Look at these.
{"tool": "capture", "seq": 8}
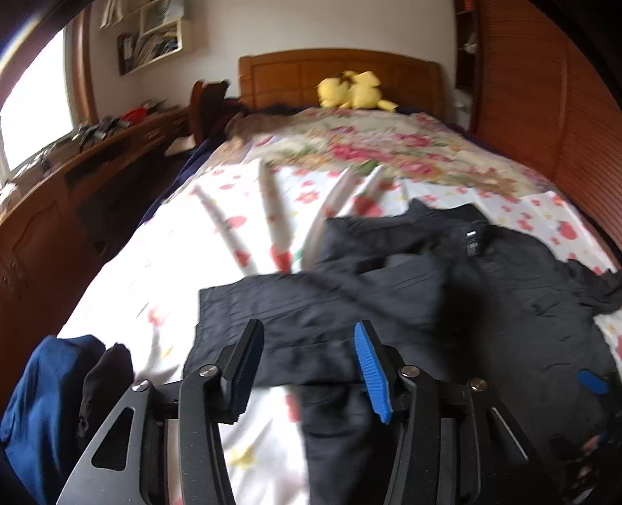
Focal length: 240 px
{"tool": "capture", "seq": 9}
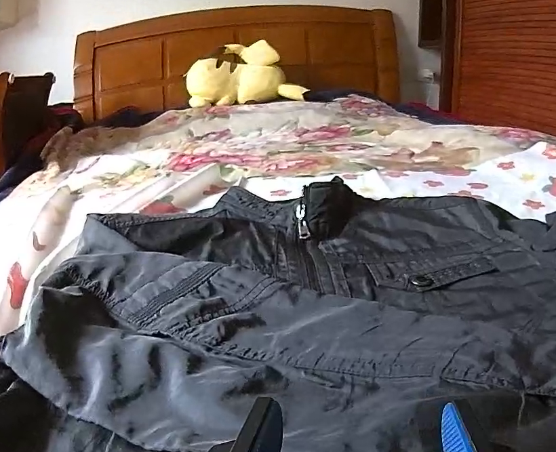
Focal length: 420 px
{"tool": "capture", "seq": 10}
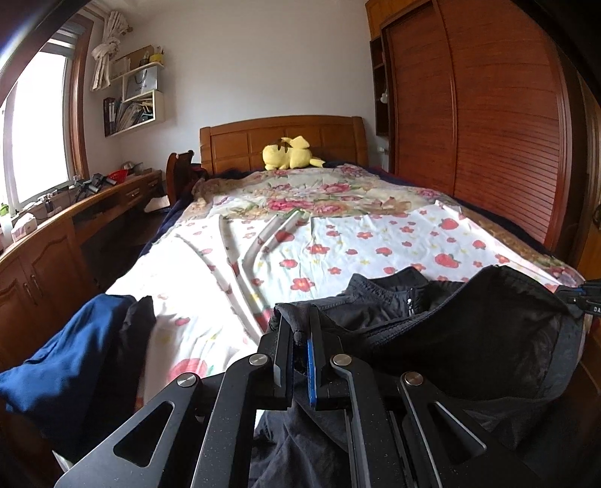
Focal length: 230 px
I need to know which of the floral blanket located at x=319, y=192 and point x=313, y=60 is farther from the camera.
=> point x=313, y=60
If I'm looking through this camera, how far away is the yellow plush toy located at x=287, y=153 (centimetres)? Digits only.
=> 163.6
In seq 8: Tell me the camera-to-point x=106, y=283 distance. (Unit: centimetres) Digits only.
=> 31.2
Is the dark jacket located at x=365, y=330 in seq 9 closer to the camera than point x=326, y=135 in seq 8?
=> yep
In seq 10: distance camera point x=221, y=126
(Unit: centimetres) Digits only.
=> 167.0
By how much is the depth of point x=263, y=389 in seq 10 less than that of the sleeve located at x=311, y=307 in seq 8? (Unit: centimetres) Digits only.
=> 16.6
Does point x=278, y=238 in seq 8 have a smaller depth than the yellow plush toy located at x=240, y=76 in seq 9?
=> yep
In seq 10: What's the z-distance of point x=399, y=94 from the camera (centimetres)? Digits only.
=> 130.7
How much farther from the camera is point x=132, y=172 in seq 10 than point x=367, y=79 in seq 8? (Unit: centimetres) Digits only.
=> 53.4
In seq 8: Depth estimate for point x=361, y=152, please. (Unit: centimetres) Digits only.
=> 72.1
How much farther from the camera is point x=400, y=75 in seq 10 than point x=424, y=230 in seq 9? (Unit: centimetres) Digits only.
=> 77.8
